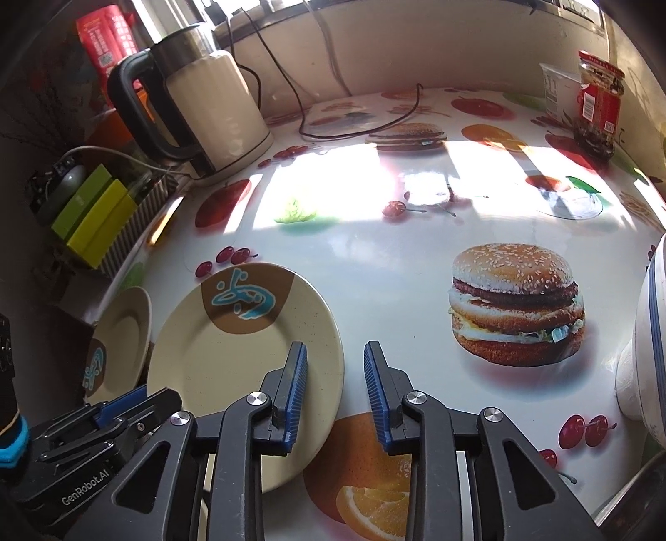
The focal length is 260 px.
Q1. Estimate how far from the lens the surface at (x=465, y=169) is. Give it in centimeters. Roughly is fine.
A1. Somewhere near 19 cm.

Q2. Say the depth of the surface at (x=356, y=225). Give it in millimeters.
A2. About 187 mm from the camera.

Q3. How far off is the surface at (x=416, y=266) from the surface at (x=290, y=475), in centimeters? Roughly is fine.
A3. Best guess: 14 cm.

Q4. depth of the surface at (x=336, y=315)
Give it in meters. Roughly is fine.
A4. It's roughly 0.15 m from the lens.

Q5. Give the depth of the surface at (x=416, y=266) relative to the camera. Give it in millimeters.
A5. 153 mm.

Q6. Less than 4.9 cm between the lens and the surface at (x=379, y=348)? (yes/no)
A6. No

